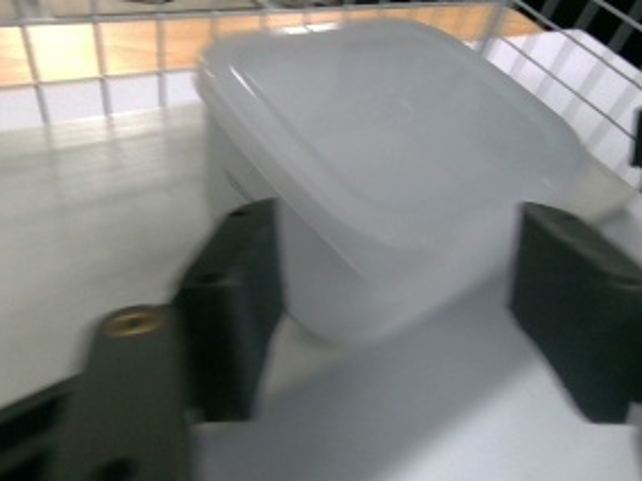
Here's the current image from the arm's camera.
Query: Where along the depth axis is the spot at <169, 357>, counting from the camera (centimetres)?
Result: 6.7 cm.
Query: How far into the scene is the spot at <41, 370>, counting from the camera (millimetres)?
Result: 154 mm.
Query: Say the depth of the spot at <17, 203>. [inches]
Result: 7.9 in.
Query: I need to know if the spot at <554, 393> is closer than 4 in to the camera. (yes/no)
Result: No.
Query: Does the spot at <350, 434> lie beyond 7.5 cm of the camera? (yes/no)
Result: Yes.
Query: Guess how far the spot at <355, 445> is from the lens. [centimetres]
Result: 17.0 cm.
